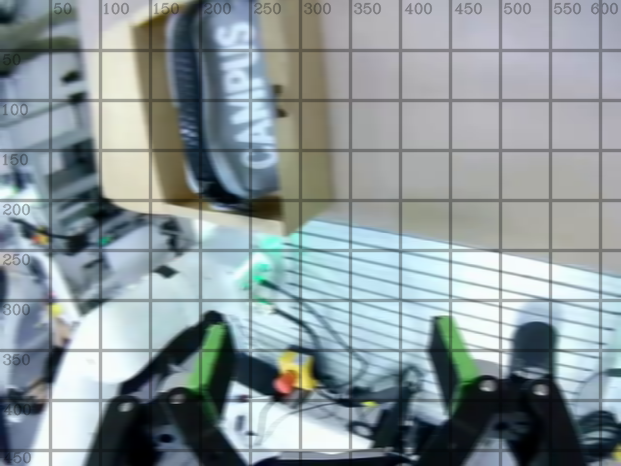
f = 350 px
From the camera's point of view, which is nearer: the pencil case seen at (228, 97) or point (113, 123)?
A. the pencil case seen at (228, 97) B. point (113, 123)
A. the pencil case seen at (228, 97)

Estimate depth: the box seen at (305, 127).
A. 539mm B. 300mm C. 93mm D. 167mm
B. 300mm

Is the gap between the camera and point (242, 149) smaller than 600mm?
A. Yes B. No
A. Yes

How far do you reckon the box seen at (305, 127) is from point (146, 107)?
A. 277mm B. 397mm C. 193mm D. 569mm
C. 193mm

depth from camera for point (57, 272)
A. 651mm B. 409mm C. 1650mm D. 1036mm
C. 1650mm

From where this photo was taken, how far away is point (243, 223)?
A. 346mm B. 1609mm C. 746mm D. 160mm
A. 346mm

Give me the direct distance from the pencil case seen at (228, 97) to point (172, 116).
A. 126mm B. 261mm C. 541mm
A. 126mm

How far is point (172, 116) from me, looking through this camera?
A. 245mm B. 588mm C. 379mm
C. 379mm

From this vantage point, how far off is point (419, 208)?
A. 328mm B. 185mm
A. 328mm

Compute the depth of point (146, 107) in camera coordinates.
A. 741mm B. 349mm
B. 349mm

